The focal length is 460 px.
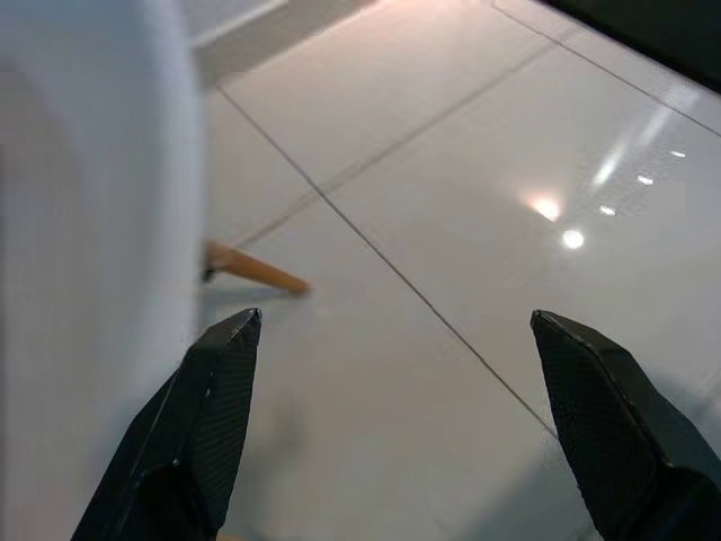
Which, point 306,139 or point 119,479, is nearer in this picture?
point 119,479

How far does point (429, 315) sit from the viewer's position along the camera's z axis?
0.71 meters

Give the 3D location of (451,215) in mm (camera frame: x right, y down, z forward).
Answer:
(156, -84, 786)

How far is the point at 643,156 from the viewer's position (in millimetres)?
796

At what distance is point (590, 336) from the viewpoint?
3.60 inches

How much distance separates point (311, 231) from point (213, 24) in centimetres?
46.8

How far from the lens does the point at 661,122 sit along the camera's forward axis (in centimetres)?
82.1

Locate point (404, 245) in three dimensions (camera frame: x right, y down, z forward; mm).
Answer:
(75, -33, 771)

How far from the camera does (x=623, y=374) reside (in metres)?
0.08

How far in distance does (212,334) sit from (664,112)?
983 millimetres

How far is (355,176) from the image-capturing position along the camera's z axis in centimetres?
83.4

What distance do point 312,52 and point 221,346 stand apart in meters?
1.02

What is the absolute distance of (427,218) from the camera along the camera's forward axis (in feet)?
2.59

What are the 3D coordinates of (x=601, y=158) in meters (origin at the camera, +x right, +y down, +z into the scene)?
(0.424, -0.187, 0.801)

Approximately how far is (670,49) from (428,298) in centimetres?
72.3

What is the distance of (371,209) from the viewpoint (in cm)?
80.4

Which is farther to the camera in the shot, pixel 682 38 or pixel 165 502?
pixel 682 38

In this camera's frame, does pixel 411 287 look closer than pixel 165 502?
No

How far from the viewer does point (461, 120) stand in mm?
871

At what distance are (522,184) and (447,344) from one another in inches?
12.72

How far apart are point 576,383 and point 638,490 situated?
0.02m
